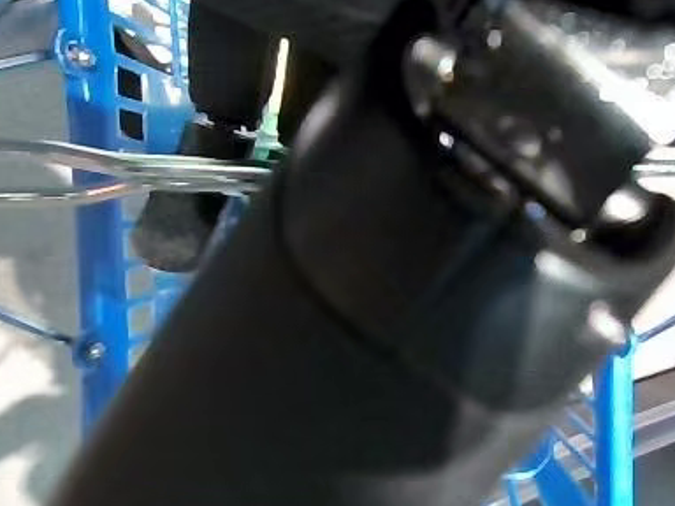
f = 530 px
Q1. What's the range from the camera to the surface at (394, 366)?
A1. Approx. 2.1 in

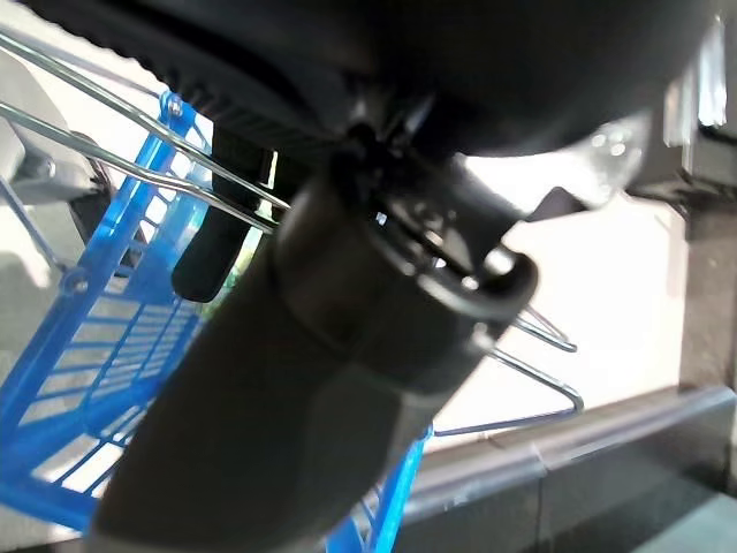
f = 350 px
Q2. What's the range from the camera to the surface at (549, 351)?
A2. Approx. 32.1 in

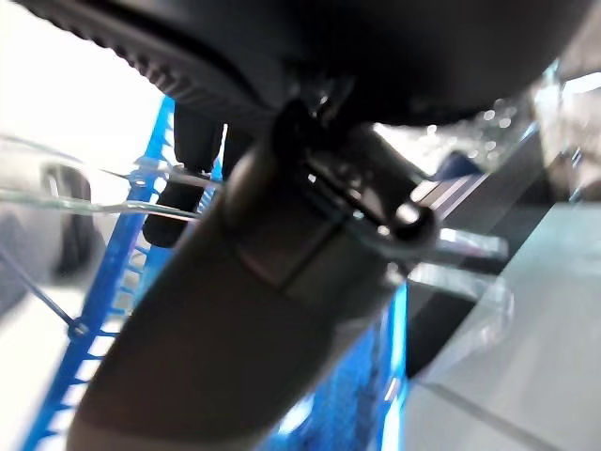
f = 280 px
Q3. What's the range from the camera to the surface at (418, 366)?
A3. Approx. 27.8 in

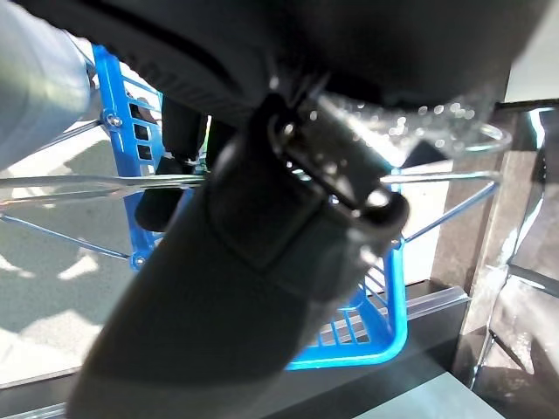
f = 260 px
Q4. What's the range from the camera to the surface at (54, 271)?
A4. Approx. 19.6 in

